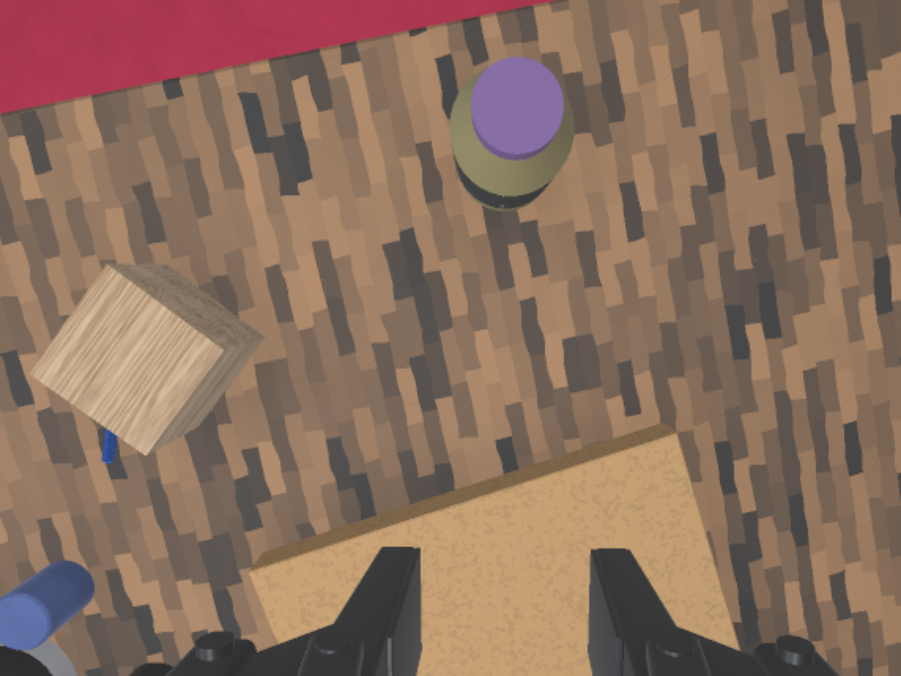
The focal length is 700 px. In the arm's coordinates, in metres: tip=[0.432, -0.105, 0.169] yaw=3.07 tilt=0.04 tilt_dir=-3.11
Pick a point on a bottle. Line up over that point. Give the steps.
Bottle: at (511, 133)
Going straight down, the gripper lands at: (488, 388)
Offset right in the image ≈ 0.006 m
Offset up in the image ≈ 0.104 m
Image right, in the arm's axes = (cos(yaw), sin(yaw)) = (cos(3.07), sin(3.07)) = (-0.997, 0.072)
Image up, in the arm's axes = (-sin(yaw), cos(yaw)) = (-0.072, -0.997)
Move = offset right * image right + offset up * image up = 0.006 * (-0.997, 0.072) + 0.104 * (-0.072, -0.997) = (-0.013, -0.103) m
Goal = tip + move = (0.432, -0.105) + (-0.013, -0.103) = (0.419, -0.208) m
Distance to move = sqrt((-0.013)^2 + (-0.103)^2) = 0.104 m
Already lined up (within 0.02 m)? 0.104 >= 0.02, so no
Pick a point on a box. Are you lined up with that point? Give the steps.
Box: at (515, 590)
Going straight down, the gripper lands at: (488, 388)
Offset right in the image ≈ 0.014 m
Offset up in the image ≈ -0.098 m
Image right, in the arm's axes = (cos(yaw), sin(yaw)) = (cos(3.07), sin(3.07)) = (-0.997, 0.072)
Image up, in the arm's axes = (-sin(yaw), cos(yaw)) = (-0.072, -0.997)
Move = offset right * image right + offset up * image up = 0.014 * (-0.997, 0.072) + (-0.098) * (-0.072, -0.997) = (-0.007, 0.099) m
Goal = tip + move = (0.432, -0.105) + (-0.007, 0.099) = (0.425, -0.006) m
Distance to move = sqrt((-0.007)^2 + 0.099^2) = 0.099 m
Lined up (within 0.02 m)? 0.099 >= 0.02, so no
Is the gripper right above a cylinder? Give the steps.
Cylinder: at (44, 604)
Going straight down, the gripper lands at: (488, 388)
Offset right in the image ≈ -0.209 m
Offset up in the image ≈ -0.096 m
Image right, in the arm's axes = (cos(yaw), sin(yaw)) = (cos(3.07), sin(3.07)) = (-0.997, 0.072)
Image up, in the arm's axes = (-sin(yaw), cos(yaw)) = (-0.072, -0.997)
Move = offset right * image right + offset up * image up = -0.209 * (-0.997, 0.072) + (-0.096) * (-0.072, -0.997) = (0.215, 0.081) m
Goal = tip + move = (0.432, -0.105) + (0.215, 0.081) = (0.647, -0.024) m
Distance to move = sqrt(0.215^2 + 0.081^2) = 0.230 m
Lined up (within 0.02 m)? 0.230 >= 0.02, so no
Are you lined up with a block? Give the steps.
Block: at (147, 353)
Going straight down, the gripper lands at: (488, 388)
Offset right in the image ≈ -0.143 m
Offset up in the image ≈ 0.024 m
Image right, in the arm's axes = (cos(yaw), sin(yaw)) = (cos(3.07), sin(3.07)) = (-0.997, 0.072)
Image up, in the arm's axes = (-sin(yaw), cos(yaw)) = (-0.072, -0.997)
Move = offset right * image right + offset up * image up = -0.143 * (-0.997, 0.072) + 0.024 * (-0.072, -0.997) = (0.141, -0.034) m
Goal = tip + move = (0.432, -0.105) + (0.141, -0.034) = (0.573, -0.139) m
Distance to move = sqrt(0.141^2 + (-0.034)^2) = 0.145 m
Lined up (within 0.02 m)? 0.145 >= 0.02, so no
